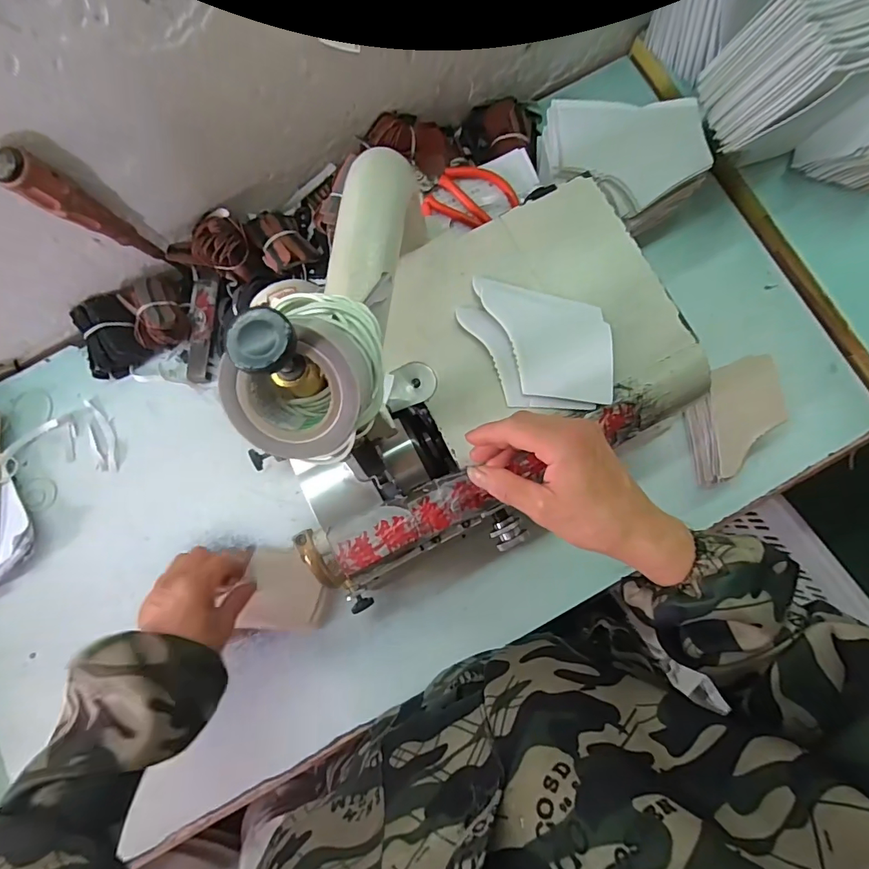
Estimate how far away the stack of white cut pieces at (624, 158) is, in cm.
50.8
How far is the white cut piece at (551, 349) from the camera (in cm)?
38.0
